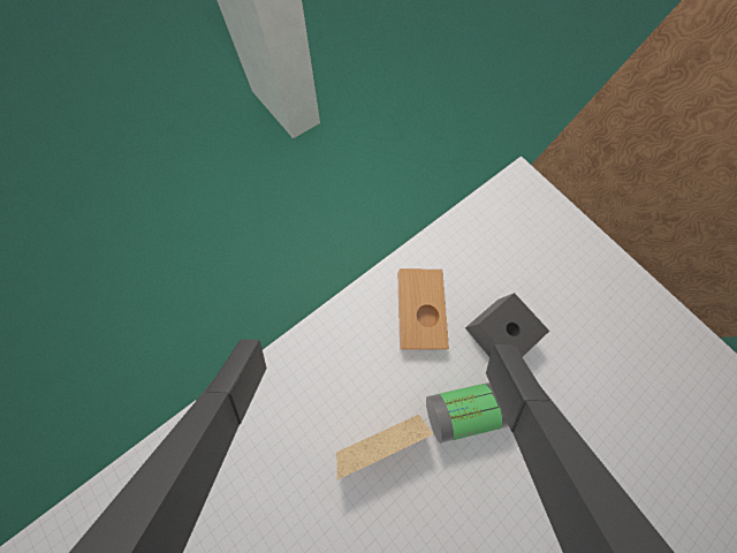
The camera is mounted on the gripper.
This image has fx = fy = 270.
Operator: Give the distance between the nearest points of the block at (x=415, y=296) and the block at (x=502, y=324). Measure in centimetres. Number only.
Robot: 3
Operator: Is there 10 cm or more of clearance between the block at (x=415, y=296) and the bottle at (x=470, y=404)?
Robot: No.
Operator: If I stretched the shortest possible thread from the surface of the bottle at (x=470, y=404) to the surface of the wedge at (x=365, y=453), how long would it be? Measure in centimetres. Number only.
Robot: 1
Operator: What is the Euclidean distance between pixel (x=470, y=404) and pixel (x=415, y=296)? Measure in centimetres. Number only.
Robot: 15
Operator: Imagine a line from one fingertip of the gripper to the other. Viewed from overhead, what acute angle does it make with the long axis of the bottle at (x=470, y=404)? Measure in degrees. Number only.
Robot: 12
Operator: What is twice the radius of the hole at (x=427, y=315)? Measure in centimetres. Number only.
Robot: 3
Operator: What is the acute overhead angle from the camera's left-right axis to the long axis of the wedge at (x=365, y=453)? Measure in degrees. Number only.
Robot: 22
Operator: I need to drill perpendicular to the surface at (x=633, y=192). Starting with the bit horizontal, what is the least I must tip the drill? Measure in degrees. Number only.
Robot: 0
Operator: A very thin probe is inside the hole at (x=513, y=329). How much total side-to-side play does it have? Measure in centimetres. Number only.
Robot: 2
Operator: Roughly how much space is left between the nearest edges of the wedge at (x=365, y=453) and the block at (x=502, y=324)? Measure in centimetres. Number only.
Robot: 13
